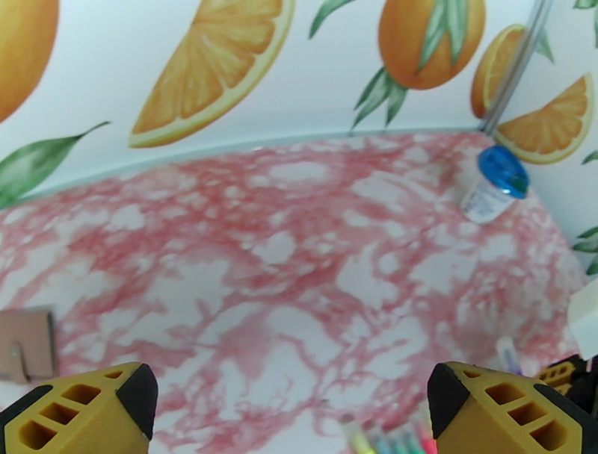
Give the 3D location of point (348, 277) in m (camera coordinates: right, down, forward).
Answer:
(0.063, 0.052, 0.351)

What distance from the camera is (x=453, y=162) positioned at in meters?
0.526

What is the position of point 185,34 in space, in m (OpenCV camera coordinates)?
(-0.127, -0.234, 0.307)

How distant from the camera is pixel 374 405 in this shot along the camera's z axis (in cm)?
26.7

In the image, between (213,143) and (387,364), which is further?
(213,143)

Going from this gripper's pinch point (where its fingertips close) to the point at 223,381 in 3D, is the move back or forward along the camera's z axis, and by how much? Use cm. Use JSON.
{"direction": "forward", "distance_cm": 17.3}

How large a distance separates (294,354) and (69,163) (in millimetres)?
397

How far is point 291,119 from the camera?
480 mm

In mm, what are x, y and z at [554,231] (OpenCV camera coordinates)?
(543, 3, 476)

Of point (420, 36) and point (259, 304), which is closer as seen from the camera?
point (259, 304)

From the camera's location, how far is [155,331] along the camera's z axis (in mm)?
280

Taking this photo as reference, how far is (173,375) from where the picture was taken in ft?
0.845

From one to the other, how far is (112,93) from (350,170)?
1.153ft

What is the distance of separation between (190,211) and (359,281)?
214mm

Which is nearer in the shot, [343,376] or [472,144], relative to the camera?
[343,376]

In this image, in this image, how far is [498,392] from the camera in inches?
2.70

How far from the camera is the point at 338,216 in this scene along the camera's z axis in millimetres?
401

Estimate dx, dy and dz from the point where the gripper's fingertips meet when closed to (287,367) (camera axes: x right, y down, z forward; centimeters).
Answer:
(-0.7, 8.1, 19.1)

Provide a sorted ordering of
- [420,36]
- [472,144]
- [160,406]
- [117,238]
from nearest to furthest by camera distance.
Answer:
[160,406] → [117,238] → [420,36] → [472,144]

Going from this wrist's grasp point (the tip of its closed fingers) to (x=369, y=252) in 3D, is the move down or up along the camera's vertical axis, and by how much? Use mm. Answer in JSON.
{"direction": "up", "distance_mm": 23}

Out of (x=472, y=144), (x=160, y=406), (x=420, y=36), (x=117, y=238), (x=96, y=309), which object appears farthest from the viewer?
(x=472, y=144)

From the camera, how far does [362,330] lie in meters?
0.315

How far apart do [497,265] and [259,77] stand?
0.438 meters

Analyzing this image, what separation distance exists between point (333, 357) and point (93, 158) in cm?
40.9

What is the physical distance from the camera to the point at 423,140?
0.550 m

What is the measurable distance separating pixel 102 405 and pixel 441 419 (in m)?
0.101

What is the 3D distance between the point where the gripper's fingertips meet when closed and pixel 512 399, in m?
0.066
